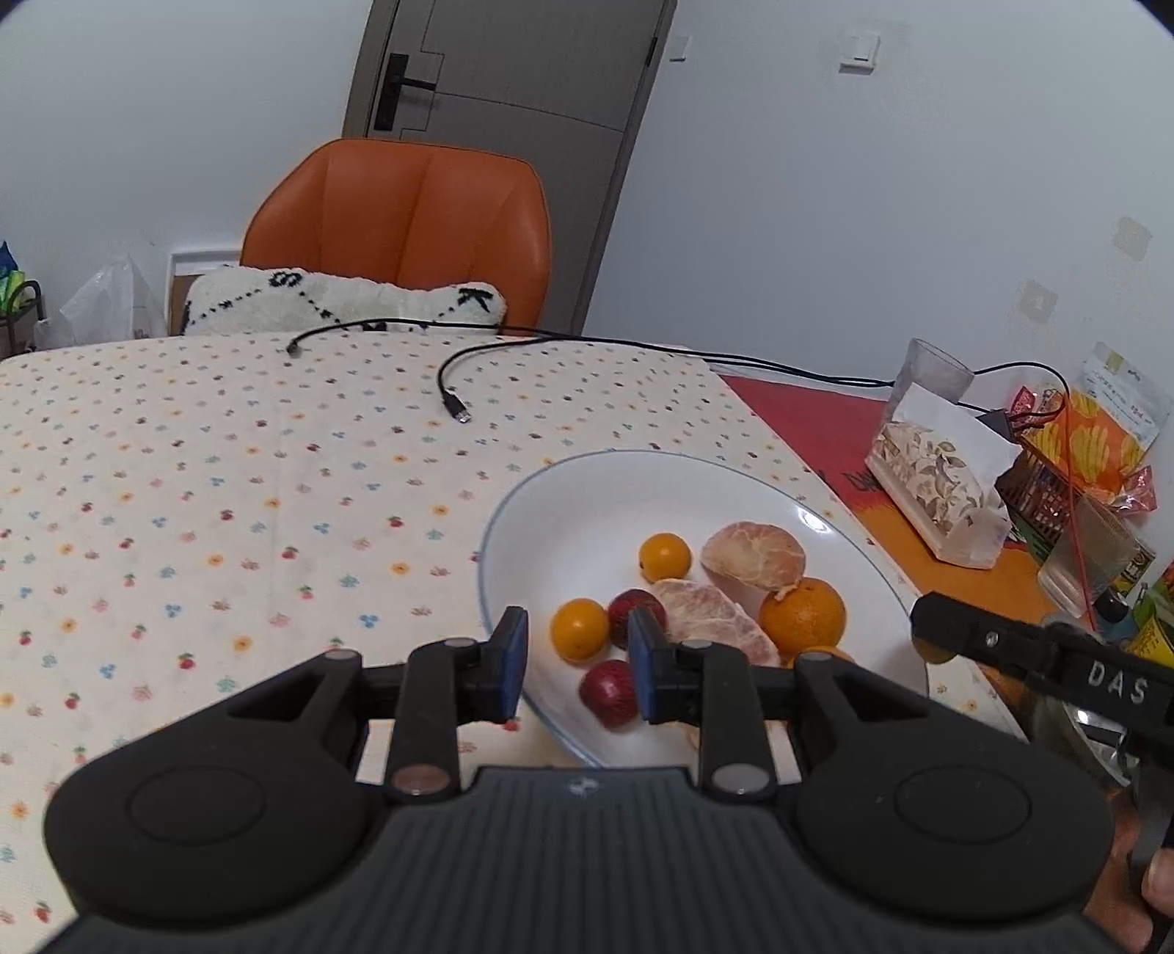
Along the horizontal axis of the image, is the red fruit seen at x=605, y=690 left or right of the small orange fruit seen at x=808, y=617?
Left.
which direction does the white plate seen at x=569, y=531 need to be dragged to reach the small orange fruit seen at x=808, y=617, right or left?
Right.
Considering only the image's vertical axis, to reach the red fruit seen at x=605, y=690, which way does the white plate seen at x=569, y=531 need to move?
Down.
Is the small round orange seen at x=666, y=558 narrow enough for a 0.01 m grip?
No.
